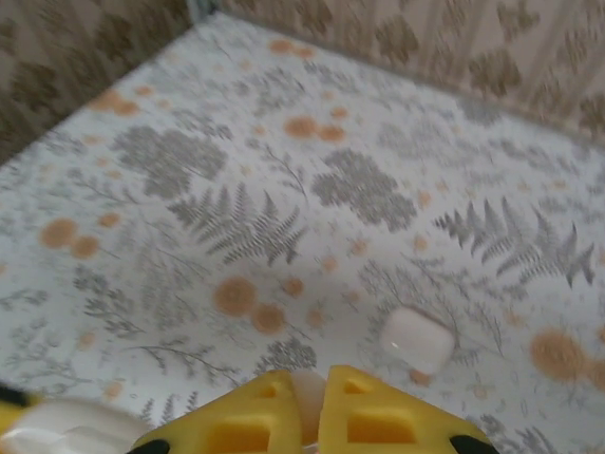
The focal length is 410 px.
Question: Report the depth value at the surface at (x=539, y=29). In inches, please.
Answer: 19

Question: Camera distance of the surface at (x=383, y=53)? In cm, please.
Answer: 61

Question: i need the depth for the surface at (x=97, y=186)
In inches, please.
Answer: 19

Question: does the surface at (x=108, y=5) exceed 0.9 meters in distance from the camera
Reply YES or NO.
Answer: NO.

